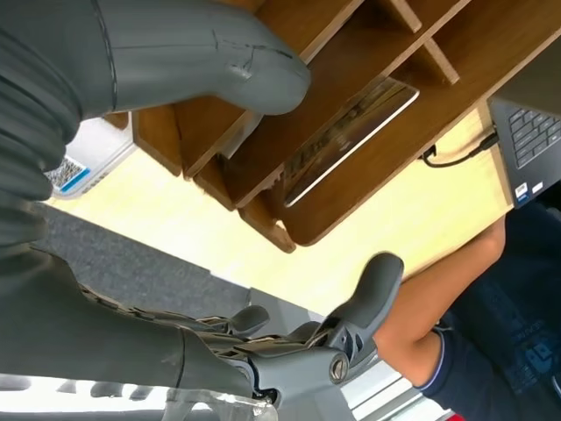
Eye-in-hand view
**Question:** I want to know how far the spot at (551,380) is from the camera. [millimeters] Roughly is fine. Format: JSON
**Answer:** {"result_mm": 480}

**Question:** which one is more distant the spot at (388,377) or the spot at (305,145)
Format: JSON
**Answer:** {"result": "spot at (388,377)"}

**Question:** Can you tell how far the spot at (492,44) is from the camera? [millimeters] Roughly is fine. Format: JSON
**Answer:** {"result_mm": 140}

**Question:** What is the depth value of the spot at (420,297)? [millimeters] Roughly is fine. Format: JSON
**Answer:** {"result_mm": 507}

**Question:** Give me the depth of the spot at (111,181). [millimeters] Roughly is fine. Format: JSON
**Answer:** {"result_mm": 262}

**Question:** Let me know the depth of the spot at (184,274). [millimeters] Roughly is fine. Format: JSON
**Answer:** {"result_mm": 1440}

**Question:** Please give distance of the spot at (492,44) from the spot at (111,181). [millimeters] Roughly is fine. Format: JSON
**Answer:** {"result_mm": 234}

